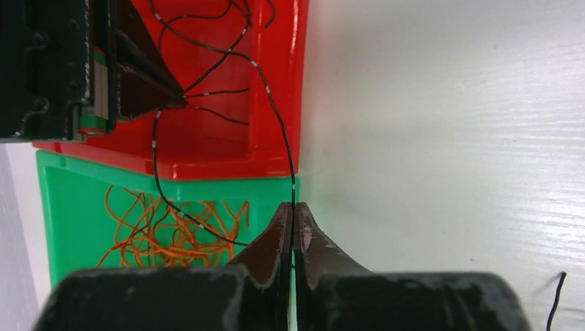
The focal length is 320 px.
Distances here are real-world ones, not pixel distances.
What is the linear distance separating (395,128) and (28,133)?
0.524ft

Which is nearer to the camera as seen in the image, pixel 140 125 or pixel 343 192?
pixel 343 192

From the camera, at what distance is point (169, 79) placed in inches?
6.73

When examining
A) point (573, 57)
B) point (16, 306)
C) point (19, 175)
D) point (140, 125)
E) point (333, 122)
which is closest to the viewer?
point (573, 57)

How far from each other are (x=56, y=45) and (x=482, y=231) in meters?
0.199

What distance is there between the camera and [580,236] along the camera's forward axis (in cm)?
14.4

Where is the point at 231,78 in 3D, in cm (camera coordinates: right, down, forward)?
(-4.2, -6.0, 22.1)

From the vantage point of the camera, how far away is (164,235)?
0.253 meters

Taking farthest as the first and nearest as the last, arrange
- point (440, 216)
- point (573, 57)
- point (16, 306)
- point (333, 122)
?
point (16, 306)
point (333, 122)
point (440, 216)
point (573, 57)

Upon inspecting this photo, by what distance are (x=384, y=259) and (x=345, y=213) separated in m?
0.037

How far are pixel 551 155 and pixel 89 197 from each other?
29.0 cm

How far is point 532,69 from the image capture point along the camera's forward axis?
0.469 ft

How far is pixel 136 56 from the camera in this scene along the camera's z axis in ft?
0.447

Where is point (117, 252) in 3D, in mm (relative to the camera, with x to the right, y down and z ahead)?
(-139, 69, 251)

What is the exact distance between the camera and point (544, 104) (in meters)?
0.143

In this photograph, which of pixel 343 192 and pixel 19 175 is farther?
pixel 19 175

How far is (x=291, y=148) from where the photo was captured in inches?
6.89

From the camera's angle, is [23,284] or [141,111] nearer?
[141,111]

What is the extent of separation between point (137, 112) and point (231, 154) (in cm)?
5.6

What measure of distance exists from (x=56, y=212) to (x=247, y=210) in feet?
0.441

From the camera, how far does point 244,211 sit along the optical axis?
0.223 metres

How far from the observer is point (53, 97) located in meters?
0.100

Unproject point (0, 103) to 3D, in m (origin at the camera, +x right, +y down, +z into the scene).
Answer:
(-0.087, -0.019, 0.096)
